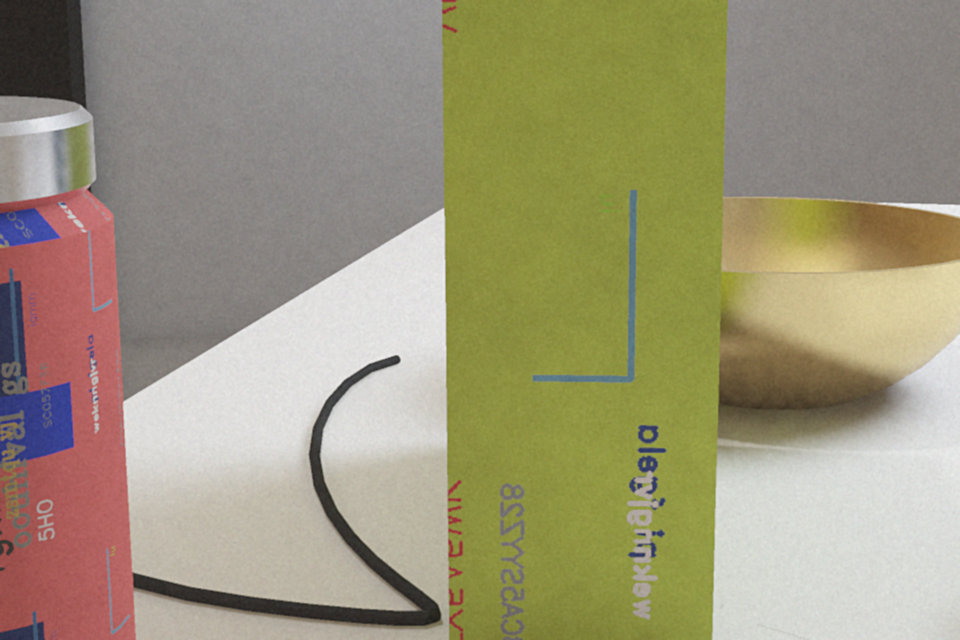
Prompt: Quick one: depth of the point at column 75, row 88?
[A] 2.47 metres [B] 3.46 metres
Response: B

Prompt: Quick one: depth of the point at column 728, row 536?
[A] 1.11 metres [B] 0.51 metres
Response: B

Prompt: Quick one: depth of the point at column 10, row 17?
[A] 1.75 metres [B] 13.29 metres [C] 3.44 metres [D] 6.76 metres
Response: C

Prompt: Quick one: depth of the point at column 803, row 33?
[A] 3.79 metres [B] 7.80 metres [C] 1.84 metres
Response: A

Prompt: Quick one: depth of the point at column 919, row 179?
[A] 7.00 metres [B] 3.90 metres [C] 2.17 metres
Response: B

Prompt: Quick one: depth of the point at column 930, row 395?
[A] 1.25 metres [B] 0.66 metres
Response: B

